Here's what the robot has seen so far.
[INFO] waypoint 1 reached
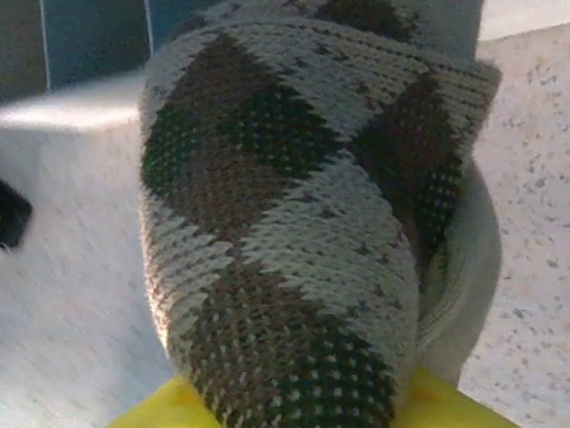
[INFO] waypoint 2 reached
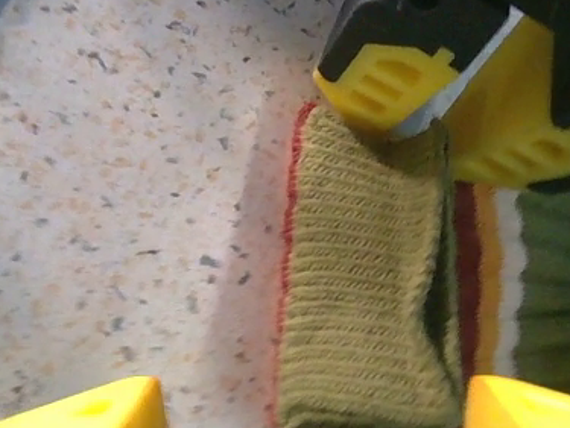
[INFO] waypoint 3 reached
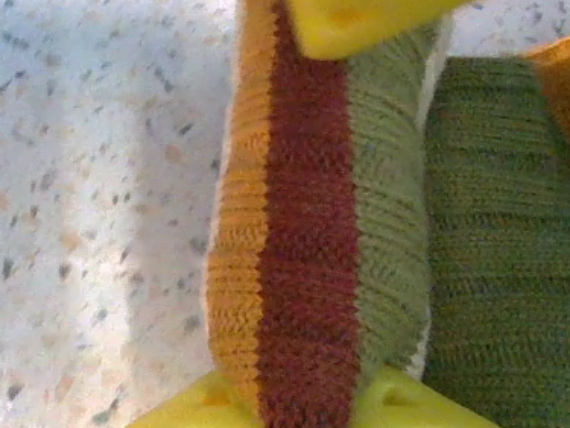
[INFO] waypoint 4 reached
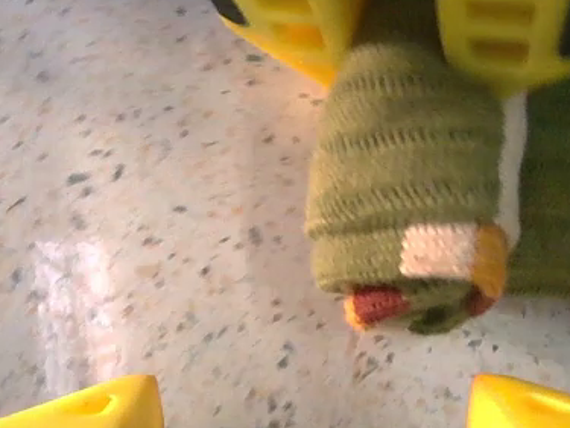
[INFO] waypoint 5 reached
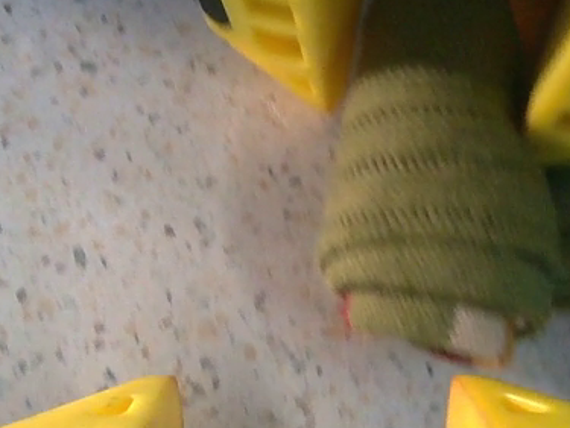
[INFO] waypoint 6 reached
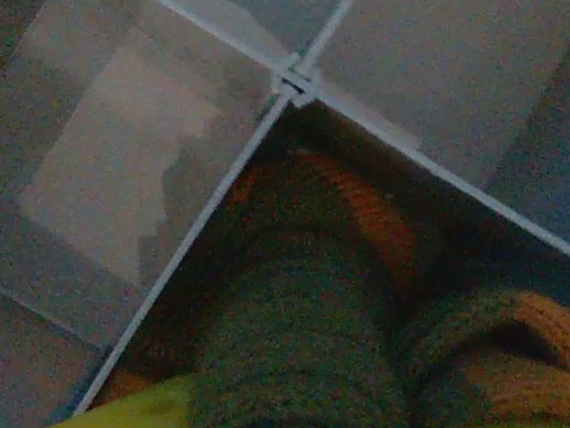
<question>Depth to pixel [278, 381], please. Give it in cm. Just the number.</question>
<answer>6.1</answer>
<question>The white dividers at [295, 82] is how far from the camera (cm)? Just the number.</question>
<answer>8.6</answer>
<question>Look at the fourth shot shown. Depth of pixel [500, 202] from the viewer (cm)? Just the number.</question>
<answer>10.4</answer>
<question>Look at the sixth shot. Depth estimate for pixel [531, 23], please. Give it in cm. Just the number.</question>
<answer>16.7</answer>
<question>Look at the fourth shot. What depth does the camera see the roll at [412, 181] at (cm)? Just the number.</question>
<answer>10.4</answer>
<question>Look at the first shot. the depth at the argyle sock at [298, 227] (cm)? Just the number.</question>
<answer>7.3</answer>
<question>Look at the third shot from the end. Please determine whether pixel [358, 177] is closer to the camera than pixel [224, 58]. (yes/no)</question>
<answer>Yes.</answer>
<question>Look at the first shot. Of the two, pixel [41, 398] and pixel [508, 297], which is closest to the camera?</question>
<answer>pixel [508, 297]</answer>
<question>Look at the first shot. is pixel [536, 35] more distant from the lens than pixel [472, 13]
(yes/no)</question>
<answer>Yes.</answer>
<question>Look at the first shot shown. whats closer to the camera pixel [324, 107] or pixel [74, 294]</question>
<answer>pixel [324, 107]</answer>
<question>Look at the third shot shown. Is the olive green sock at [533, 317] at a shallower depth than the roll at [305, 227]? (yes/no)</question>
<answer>No.</answer>
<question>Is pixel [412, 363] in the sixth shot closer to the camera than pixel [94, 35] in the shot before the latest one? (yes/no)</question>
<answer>Yes.</answer>
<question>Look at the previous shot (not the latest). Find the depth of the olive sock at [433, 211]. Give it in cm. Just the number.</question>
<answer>10.4</answer>
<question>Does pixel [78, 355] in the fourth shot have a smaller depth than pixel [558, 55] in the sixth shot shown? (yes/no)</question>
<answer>Yes.</answer>
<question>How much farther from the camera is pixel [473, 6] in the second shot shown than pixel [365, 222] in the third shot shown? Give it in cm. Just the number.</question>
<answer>2.8</answer>
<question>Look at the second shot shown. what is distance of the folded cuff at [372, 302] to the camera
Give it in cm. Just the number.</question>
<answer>13.8</answer>
